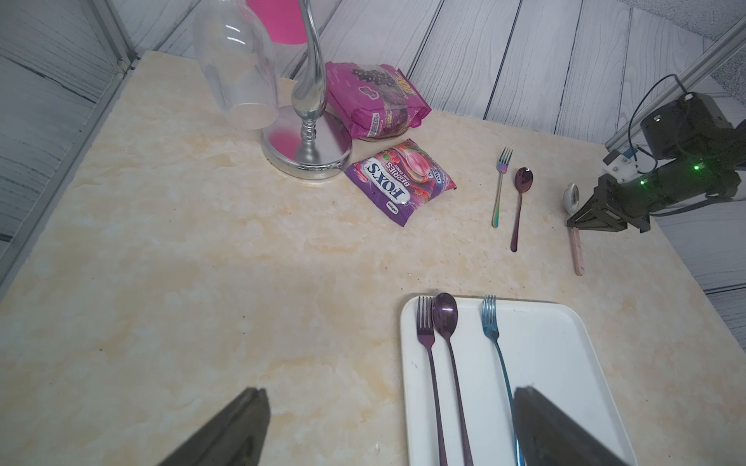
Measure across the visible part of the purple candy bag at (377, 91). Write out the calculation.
Actual span ≈ 13.4 cm
Opposite edges: (376, 139), (379, 65)
Apparent span = sqrt((379 - 376)^2 + (139 - 65)^2) = 74 px
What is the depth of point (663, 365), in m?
0.42
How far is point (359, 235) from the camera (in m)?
0.38
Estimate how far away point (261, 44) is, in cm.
24.9
